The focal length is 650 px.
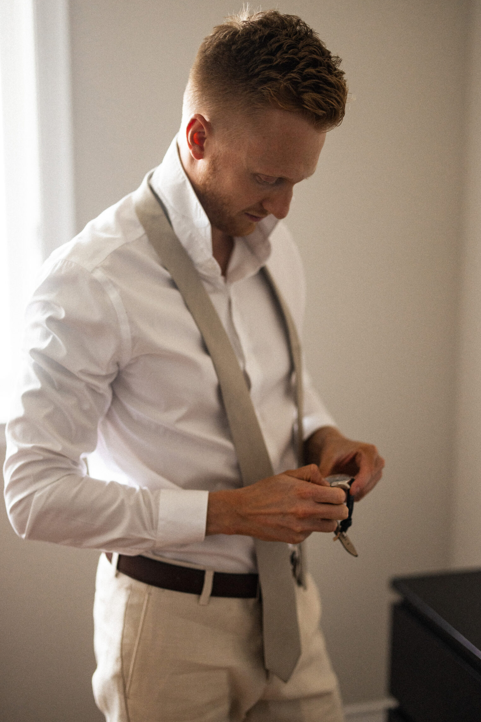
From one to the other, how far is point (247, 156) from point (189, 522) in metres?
0.54

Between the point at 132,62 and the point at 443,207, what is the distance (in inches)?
35.7

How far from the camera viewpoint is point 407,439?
190cm

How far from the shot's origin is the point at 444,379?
6.26 feet

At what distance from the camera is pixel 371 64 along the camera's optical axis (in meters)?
1.69

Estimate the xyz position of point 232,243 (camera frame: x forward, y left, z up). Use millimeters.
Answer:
(1179, 14, 211)

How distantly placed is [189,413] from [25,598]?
3.15 ft

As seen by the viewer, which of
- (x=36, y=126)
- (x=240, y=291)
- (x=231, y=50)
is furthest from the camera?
(x=36, y=126)

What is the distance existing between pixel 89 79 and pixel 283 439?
961 millimetres

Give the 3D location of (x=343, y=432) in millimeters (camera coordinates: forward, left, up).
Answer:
(1832, -288, -202)

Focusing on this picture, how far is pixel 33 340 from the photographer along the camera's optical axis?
93cm

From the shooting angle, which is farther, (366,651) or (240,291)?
(366,651)

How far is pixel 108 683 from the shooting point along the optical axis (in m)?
1.03

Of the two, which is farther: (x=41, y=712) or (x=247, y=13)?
(x=41, y=712)

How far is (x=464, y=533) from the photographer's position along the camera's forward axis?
193 centimetres

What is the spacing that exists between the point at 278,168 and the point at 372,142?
866 millimetres

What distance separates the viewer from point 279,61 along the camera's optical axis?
894 mm

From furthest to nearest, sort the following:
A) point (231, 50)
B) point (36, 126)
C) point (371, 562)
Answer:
1. point (371, 562)
2. point (36, 126)
3. point (231, 50)

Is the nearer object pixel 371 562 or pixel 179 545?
pixel 179 545

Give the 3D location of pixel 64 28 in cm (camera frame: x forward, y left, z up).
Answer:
(146, 40, 74)

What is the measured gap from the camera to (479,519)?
6.05 ft

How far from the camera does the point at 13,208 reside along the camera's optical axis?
1618 millimetres

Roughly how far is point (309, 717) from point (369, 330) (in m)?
1.01
